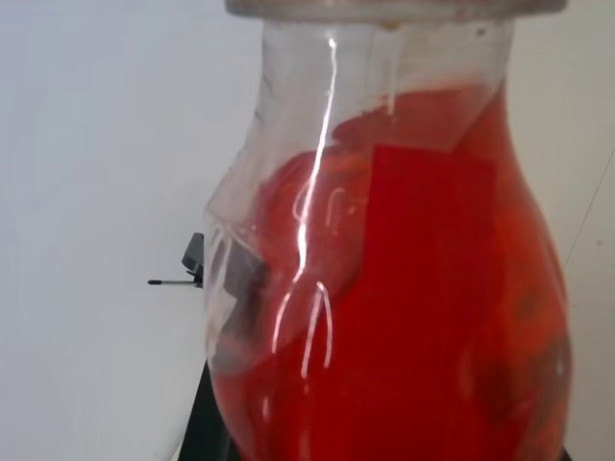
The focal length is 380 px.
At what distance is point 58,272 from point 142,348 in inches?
6.97

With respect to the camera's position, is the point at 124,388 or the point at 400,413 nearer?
the point at 400,413

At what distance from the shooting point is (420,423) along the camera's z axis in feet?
0.199

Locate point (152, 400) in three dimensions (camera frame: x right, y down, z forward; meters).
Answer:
(-0.269, 0.292, 0.626)

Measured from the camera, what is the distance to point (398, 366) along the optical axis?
3.49 inches

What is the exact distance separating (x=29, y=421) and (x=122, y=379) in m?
0.134

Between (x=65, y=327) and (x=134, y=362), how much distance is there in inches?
4.66

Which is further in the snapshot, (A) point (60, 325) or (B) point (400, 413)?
(A) point (60, 325)

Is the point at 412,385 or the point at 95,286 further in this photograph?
the point at 95,286

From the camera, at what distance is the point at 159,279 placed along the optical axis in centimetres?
61.1

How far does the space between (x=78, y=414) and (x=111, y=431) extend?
2.40 inches

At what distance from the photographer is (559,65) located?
0.394m

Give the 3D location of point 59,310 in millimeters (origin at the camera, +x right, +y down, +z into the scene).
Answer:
(-381, 125, 558)

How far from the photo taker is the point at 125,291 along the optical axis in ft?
1.960

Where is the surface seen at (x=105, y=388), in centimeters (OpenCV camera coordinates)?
(-33.2, 25.8, 59.5)

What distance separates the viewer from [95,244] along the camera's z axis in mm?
573

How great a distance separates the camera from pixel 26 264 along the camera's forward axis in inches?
21.06

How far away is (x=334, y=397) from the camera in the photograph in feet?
0.219

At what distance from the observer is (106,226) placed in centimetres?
57.7

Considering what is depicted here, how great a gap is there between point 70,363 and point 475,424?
0.672m

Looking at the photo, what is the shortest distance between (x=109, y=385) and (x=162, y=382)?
0.082 m
